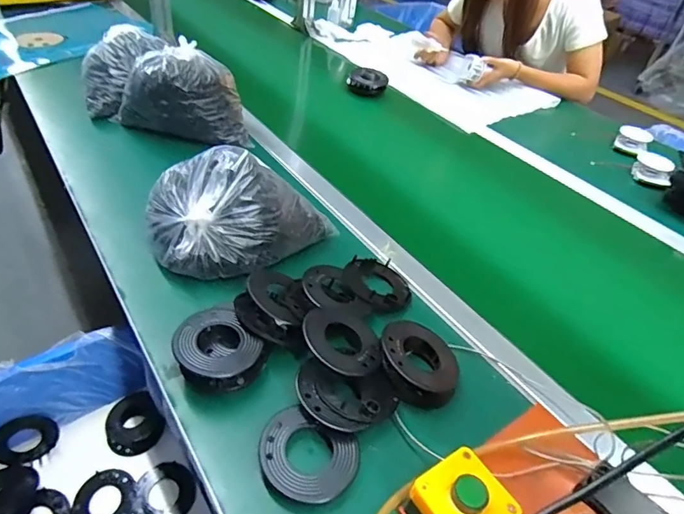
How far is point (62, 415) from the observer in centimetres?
77.7

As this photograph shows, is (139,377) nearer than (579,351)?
Yes

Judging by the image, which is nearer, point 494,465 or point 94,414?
point 494,465

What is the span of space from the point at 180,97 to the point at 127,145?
15.4 centimetres

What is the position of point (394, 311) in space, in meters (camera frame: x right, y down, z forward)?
(0.066, 0.070, 0.629)

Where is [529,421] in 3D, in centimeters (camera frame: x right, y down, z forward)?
(20.0, 17.7, 53.4)

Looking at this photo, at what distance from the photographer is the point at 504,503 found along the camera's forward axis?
418mm

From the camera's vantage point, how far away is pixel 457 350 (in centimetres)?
60.5

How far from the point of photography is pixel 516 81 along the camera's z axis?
49.26 inches

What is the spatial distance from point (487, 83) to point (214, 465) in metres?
1.084

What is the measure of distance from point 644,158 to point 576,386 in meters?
0.523

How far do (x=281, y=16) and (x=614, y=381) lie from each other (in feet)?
4.609

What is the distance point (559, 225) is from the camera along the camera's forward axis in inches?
44.76

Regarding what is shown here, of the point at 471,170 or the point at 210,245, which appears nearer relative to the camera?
the point at 210,245

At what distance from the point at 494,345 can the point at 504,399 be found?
0.071 meters

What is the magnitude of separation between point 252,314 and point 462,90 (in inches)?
36.31

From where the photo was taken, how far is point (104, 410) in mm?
823

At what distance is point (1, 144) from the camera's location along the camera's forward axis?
5.264 feet

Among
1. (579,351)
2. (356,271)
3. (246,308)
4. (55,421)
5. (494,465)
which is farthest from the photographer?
(579,351)

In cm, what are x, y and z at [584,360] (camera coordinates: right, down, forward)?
(54.4, 23.3, 112.5)

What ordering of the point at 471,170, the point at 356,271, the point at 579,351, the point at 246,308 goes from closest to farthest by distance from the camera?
the point at 246,308 < the point at 356,271 < the point at 579,351 < the point at 471,170

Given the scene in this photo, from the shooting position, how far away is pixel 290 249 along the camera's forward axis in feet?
2.181

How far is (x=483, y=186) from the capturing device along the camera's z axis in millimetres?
1240
